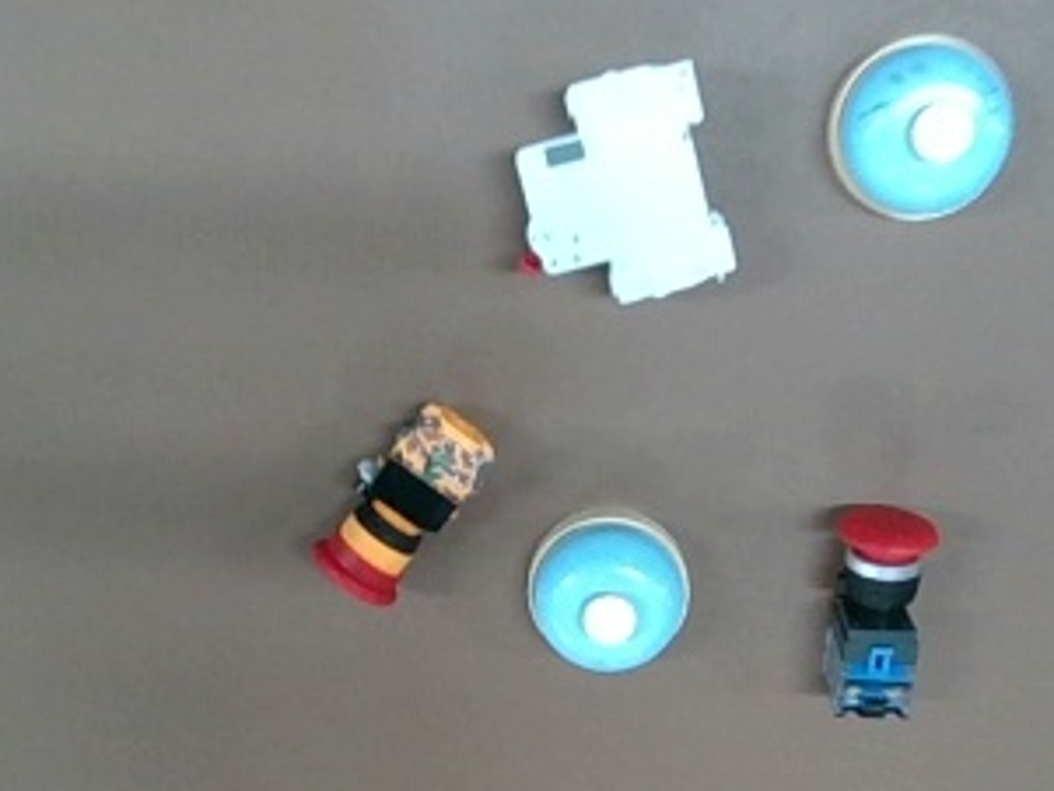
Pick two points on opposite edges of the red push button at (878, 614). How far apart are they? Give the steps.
Physical size ≈ 8.2 cm
Edges: (870, 715), (888, 505)
Apparent size = √((888 − 870)² + (715 − 505)²) = 211 px
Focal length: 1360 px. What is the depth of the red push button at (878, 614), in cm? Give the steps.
Distance from the camera = focal length × physical size ÷ apparent size = 1360 × 8.2 ÷ 211 = 52.9 cm
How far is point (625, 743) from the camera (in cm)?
57.3
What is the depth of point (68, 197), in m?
0.504
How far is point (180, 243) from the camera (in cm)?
51.0
